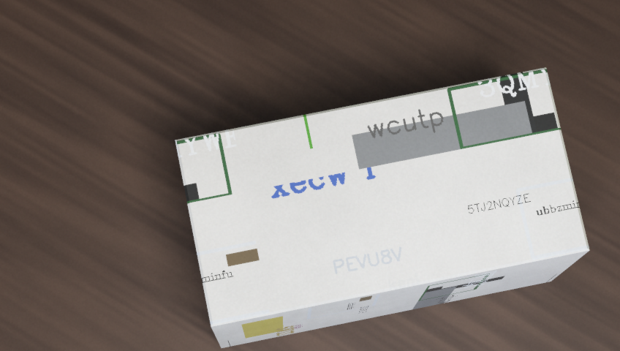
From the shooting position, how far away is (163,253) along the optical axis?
0.580m

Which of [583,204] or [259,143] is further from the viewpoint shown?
[583,204]

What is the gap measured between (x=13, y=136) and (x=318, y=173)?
0.137 metres

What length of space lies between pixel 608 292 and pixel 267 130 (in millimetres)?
150

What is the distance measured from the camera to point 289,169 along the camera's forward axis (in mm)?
507

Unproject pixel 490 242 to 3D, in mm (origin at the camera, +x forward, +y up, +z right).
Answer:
(503, -21, 56)

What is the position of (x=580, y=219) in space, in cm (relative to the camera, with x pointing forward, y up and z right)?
(50.5, -1.4, 8.4)

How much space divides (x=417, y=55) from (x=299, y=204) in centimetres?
11.3

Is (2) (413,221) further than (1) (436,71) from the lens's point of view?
No

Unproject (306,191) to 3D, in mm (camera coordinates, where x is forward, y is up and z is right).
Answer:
(506, -5, -1)

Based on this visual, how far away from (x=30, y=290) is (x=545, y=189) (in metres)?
0.190

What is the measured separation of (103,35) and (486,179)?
16.6 centimetres

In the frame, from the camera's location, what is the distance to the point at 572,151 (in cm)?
58.9

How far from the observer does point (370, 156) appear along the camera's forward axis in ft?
1.667

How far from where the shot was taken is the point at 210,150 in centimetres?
50.8

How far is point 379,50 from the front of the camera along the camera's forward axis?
23.43 inches

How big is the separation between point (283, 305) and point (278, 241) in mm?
20

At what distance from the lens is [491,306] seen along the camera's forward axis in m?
0.578

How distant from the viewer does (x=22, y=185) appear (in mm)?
584

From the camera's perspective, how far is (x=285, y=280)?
1.641 ft

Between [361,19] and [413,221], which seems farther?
[361,19]
